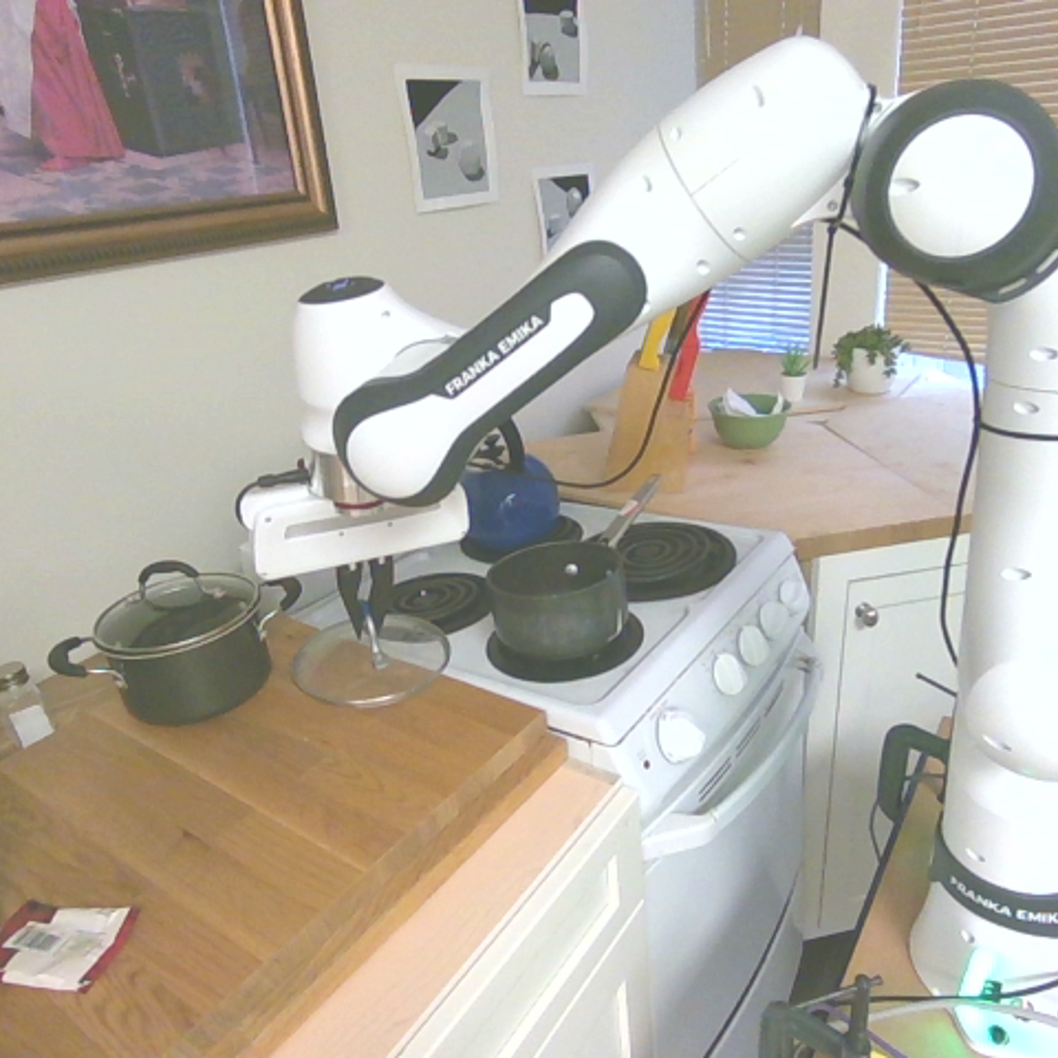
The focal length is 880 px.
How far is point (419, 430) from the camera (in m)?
0.609
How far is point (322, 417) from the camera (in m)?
0.720
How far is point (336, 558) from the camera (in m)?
0.806
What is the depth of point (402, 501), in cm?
64.6
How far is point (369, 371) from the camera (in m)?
0.701
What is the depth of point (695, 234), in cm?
56.3
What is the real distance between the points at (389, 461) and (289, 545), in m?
0.209
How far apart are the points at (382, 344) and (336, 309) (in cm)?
4.4
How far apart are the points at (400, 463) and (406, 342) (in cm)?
12.9
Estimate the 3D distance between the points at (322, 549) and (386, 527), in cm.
6.0
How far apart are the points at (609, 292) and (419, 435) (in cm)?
16.2
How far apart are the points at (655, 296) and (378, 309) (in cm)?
23.0
